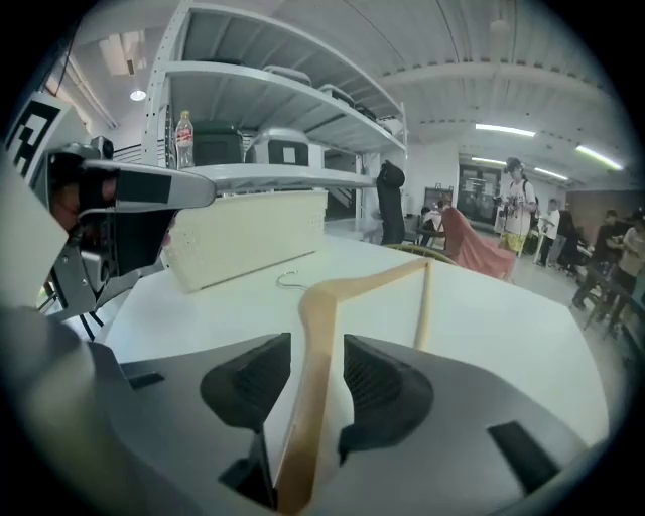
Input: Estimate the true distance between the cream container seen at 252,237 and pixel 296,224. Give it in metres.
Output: 0.096 m
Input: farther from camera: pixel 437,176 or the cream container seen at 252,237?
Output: pixel 437,176
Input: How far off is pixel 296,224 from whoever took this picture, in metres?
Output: 0.313 m
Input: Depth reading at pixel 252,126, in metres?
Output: 0.793 m
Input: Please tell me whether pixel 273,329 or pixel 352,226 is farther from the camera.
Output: pixel 352,226
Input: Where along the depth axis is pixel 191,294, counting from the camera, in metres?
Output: 0.219 m
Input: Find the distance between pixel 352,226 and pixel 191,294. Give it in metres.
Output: 1.318 m
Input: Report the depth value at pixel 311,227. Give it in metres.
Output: 0.342 m
